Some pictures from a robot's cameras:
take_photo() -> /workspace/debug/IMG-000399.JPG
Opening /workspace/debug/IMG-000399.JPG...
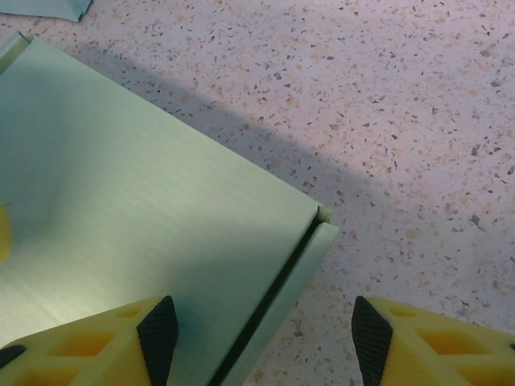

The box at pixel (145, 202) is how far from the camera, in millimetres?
About 104 mm from the camera.
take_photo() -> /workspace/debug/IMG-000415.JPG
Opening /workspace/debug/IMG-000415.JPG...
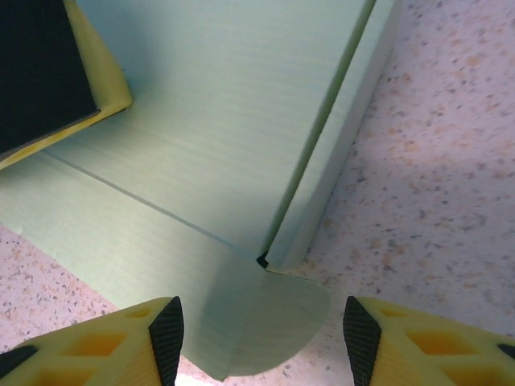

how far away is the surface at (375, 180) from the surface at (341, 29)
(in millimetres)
About 58 mm.
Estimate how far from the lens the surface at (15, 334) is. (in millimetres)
181 mm, roughly.
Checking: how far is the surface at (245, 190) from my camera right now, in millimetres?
97 mm from the camera.
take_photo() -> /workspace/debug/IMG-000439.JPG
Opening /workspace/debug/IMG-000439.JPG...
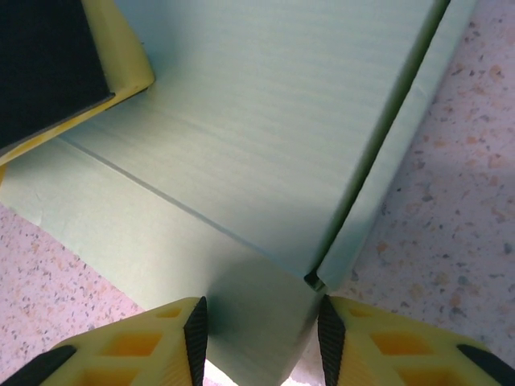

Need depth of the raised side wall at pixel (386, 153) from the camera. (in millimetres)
I'd estimate 84 mm.
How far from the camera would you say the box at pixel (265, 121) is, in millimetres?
The box at pixel (265, 121) sits about 96 mm away.
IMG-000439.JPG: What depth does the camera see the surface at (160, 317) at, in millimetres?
Maybe 76 mm.
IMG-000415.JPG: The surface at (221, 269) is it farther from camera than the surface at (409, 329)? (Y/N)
Y
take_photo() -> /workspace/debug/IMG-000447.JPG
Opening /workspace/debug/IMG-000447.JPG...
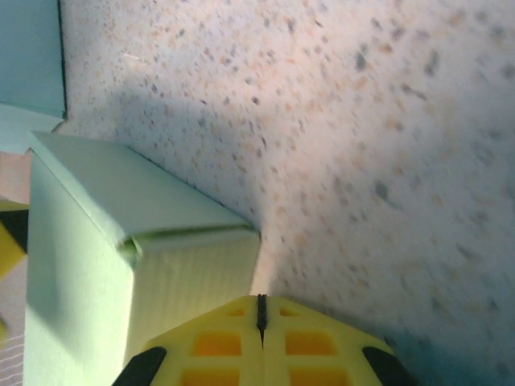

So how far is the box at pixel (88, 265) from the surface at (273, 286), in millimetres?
That's roughly 53 mm.
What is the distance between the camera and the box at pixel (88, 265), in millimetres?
That's 88 mm.
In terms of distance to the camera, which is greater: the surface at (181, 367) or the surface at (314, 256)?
The surface at (314, 256) is deeper.
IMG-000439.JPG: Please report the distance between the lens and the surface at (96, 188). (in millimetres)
Around 118 mm.
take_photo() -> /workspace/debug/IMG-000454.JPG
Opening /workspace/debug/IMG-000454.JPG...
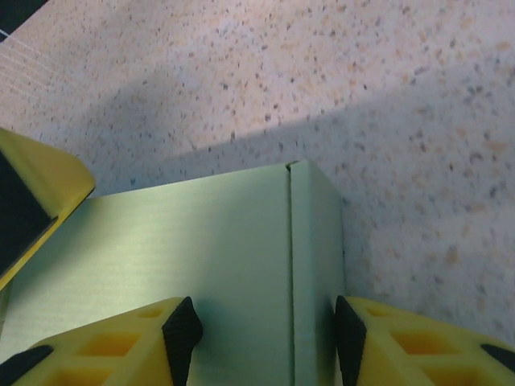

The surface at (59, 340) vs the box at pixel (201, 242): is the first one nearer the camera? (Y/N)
Y
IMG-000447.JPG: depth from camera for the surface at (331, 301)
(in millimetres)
The surface at (331, 301) sits about 82 mm away.
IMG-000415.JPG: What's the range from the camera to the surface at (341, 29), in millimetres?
I'd say 98 mm.
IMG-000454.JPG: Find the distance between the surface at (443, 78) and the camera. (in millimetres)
Around 114 mm.
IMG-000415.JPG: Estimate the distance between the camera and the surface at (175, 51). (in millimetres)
Somewhere near 120 mm.
